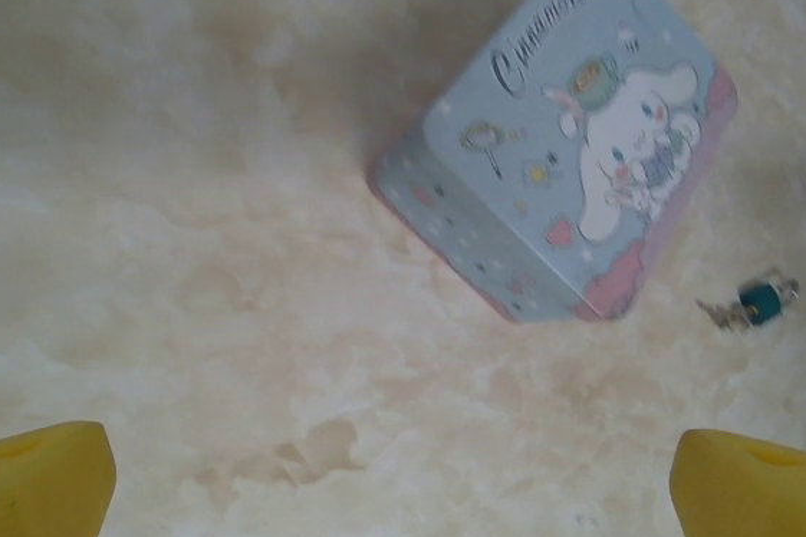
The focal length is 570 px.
Roughly how long would you say the light-blue cartoon-printed tin box is?
A. 18.5 cm
B. 109.5 cm
C. 33.5 cm
D. 60.5 cm

A

Estimate the light-blue cartoon-printed tin box's real width, not how big it looks in the image.
A. 6.2 cm
B. 12.8 cm

B

